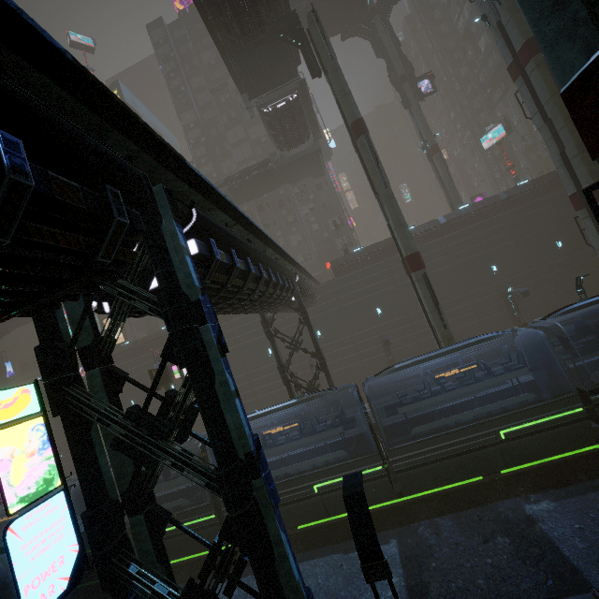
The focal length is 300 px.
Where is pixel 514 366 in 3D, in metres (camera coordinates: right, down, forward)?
(9.40, 2.93, 13.11)

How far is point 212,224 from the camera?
24.7ft

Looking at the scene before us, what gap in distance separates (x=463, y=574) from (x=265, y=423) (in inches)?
970

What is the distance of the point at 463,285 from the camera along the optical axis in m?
29.7

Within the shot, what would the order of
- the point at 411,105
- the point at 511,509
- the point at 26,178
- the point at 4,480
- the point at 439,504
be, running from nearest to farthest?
1. the point at 26,178
2. the point at 4,480
3. the point at 511,509
4. the point at 439,504
5. the point at 411,105

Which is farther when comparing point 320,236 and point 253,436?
point 320,236

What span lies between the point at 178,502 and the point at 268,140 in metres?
45.6

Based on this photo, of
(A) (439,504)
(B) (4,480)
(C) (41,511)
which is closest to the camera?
(B) (4,480)

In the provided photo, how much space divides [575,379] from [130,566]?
58.5 feet

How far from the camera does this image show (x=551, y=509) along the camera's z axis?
435 inches

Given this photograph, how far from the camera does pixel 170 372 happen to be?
71.6 feet

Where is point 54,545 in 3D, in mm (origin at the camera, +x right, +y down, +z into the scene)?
(-3700, 3714, 4527)

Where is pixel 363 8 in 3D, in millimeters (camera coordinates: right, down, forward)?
(7465, -33840, 34875)

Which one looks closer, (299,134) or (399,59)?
(299,134)

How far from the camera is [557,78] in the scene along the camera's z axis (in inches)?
172

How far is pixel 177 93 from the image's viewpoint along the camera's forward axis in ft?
152

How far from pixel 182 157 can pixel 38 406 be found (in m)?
4.96

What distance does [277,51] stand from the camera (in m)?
23.4

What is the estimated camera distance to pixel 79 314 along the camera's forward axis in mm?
6227

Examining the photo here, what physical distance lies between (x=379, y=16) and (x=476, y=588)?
48556mm

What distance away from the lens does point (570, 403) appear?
1203cm

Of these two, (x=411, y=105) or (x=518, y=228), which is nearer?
(x=518, y=228)

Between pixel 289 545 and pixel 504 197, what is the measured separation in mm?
34828
